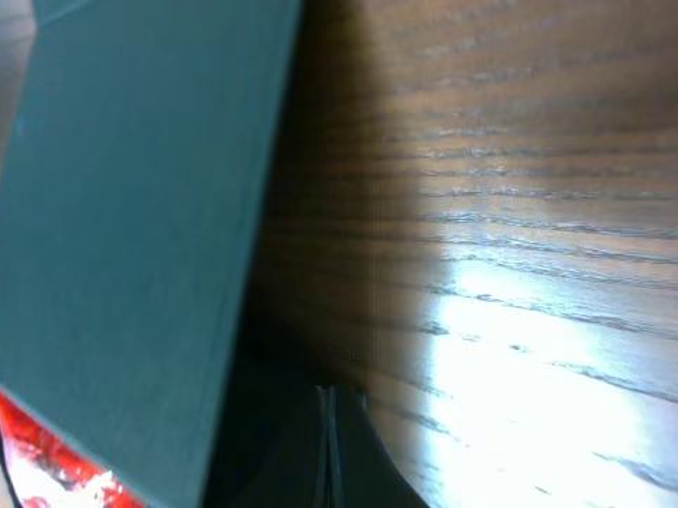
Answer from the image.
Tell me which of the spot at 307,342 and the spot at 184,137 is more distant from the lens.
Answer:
The spot at 307,342 is further.
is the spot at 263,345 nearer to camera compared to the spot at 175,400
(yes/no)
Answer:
No
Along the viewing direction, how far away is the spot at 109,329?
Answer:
Roughly 14.8 centimeters from the viewpoint.
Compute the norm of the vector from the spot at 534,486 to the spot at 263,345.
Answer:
~11.7 centimeters
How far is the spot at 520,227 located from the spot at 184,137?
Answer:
Best guess: 10.3 centimeters.
